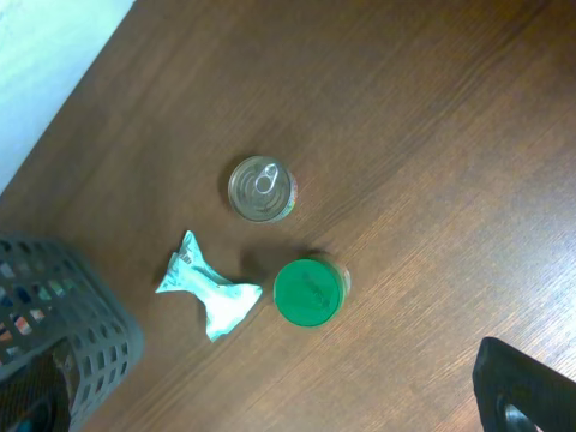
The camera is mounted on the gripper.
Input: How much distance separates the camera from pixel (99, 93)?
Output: Roughly 0.543 m.
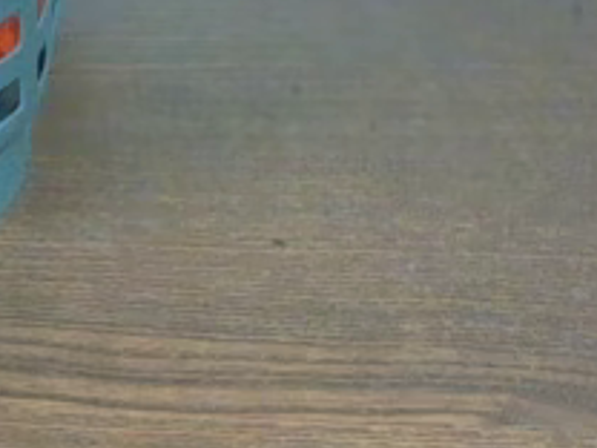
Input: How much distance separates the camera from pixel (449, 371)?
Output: Roughly 0.291 m.
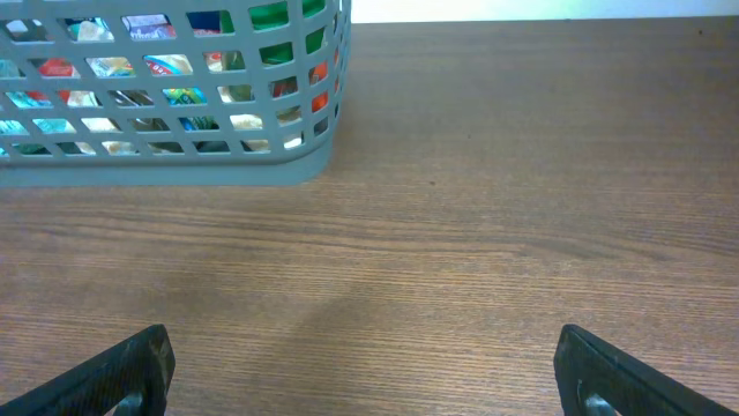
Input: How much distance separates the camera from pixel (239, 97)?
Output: Roughly 0.258 m.
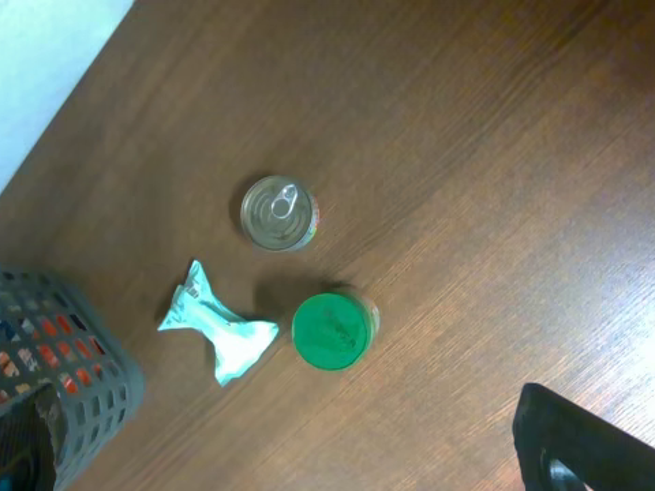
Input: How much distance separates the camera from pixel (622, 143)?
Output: Roughly 0.403 m.
